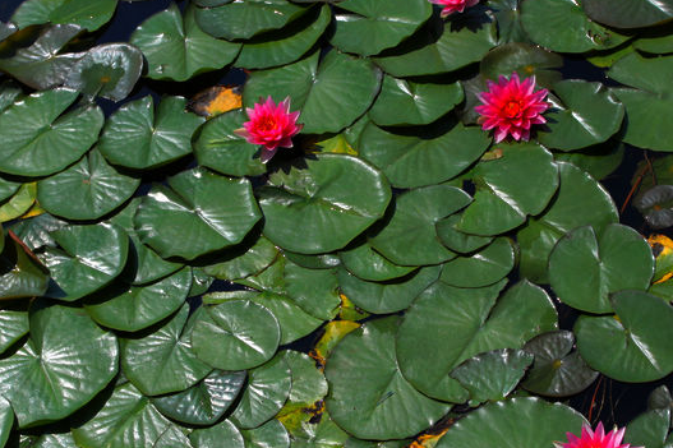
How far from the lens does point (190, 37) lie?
415 cm

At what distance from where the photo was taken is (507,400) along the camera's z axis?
114 inches

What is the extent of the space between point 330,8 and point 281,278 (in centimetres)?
153

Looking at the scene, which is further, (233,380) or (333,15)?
(333,15)

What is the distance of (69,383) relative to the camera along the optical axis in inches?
125

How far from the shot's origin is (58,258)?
11.3ft

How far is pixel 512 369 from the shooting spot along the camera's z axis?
296cm

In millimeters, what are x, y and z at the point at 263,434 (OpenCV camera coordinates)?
(-266, 772, 3009)

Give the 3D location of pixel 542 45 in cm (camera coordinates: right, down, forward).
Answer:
(95, -82, 380)

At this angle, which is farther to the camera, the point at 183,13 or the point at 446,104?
the point at 183,13

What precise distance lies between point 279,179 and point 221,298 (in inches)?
23.5

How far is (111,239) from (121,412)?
748mm

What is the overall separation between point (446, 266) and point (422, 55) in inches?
44.0

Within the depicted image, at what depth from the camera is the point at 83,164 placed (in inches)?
147

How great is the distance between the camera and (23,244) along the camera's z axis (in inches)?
134

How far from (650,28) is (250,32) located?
1880 millimetres

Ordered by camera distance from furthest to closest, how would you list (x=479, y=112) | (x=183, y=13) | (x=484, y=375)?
(x=183, y=13), (x=479, y=112), (x=484, y=375)

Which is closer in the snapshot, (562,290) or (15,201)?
(562,290)

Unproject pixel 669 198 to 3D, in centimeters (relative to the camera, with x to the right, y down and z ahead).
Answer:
(132, -10, 323)

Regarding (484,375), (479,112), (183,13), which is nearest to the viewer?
(484,375)

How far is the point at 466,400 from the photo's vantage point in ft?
9.60

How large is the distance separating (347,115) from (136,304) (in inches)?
49.0

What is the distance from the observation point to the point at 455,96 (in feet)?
12.0
